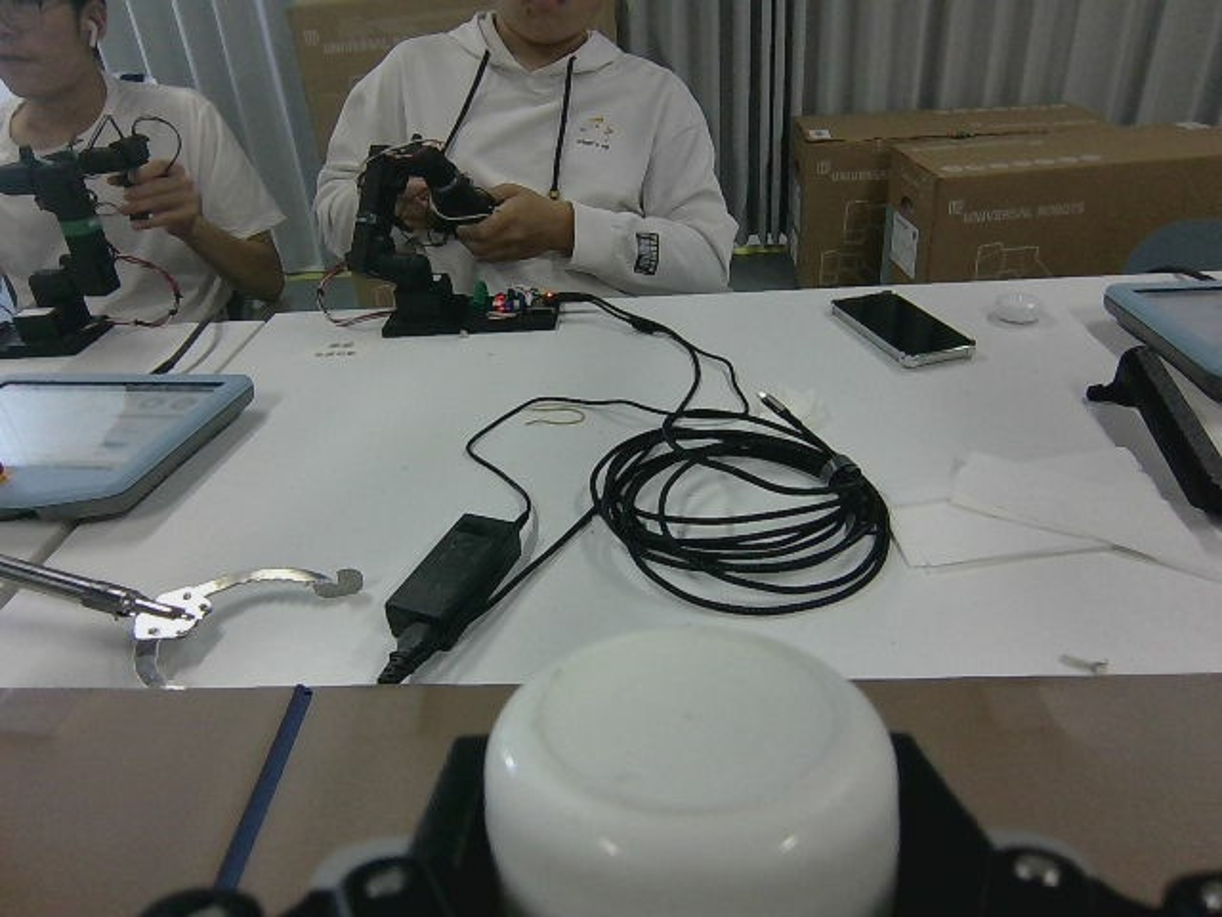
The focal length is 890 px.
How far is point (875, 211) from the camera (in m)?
2.76
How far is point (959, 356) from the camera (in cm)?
86.1
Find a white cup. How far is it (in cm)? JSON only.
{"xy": [680, 772], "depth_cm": 11.5}
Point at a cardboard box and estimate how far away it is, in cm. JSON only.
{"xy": [842, 151], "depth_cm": 268.2}
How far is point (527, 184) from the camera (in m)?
1.27
